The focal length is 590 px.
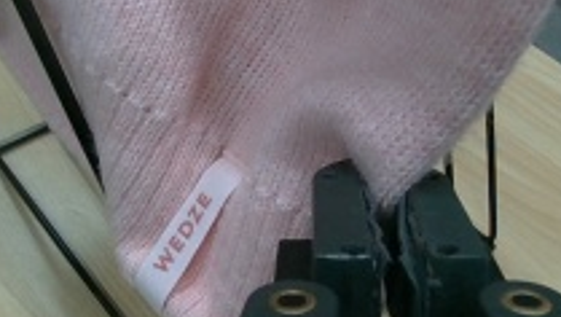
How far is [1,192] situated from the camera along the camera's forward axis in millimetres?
276

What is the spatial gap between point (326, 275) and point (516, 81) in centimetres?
32.4

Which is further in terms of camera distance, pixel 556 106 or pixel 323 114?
pixel 556 106

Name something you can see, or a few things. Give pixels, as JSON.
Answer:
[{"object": "pink beanie", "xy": [296, 12]}, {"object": "wire rack", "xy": [28, 184]}]

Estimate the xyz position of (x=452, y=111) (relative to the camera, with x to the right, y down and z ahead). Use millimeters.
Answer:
(28, -8, 92)

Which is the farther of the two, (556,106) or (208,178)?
(556,106)

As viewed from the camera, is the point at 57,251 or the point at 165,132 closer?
the point at 165,132

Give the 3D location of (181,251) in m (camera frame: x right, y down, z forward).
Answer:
(-0.027, 0.025, 0.162)

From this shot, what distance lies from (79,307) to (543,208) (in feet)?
0.763

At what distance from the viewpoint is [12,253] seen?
258 millimetres

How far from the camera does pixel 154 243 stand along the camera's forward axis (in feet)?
0.544

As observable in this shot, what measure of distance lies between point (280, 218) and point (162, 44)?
5.6 cm

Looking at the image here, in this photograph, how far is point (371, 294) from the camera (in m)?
0.076

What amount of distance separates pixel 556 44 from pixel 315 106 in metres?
1.410

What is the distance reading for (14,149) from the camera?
0.955 ft

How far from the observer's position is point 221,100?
156 millimetres

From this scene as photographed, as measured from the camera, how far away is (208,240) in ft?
0.518

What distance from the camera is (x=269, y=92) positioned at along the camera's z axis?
14.1 centimetres
